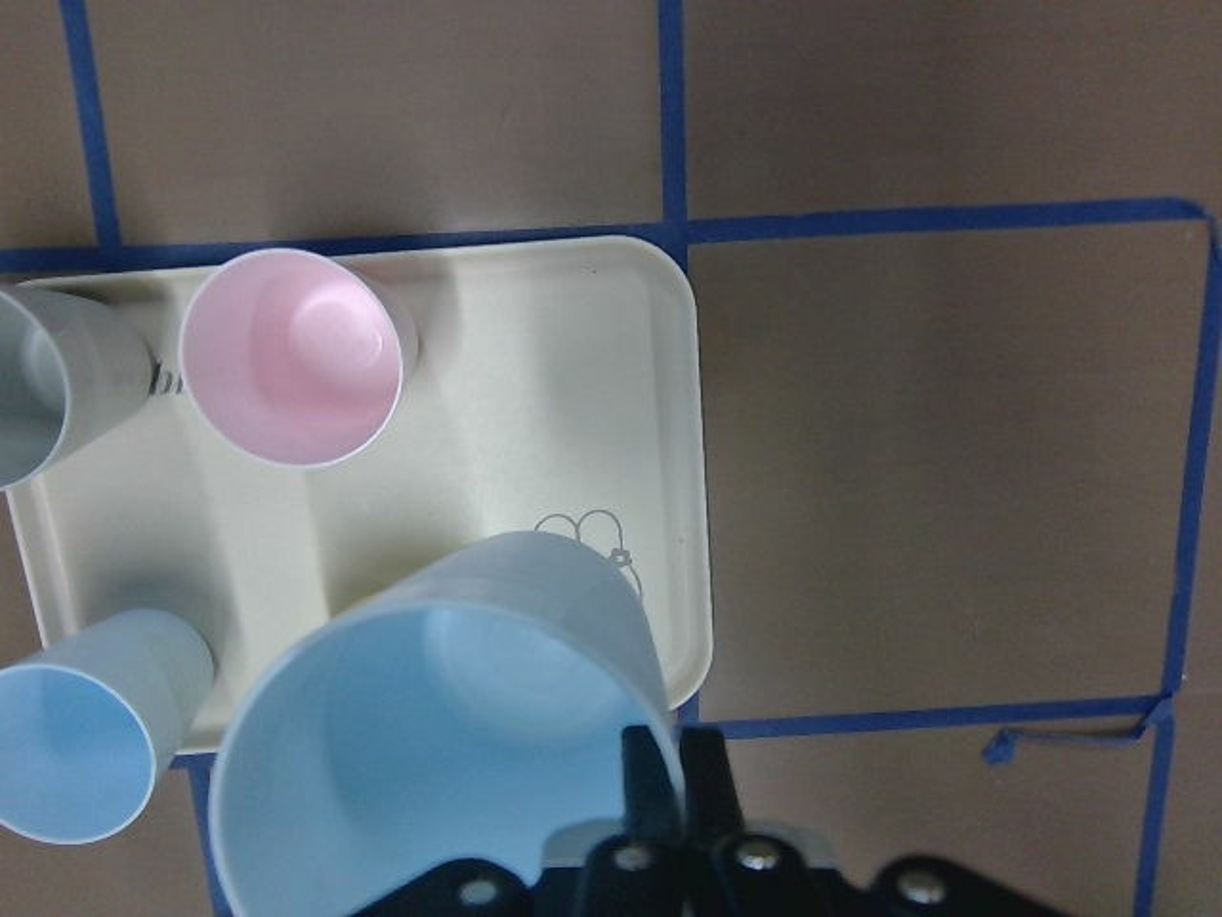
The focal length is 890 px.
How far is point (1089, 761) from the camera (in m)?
0.444
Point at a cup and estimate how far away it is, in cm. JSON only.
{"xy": [79, 702], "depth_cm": 37.2}
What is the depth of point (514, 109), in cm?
36.7
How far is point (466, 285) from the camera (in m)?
0.381
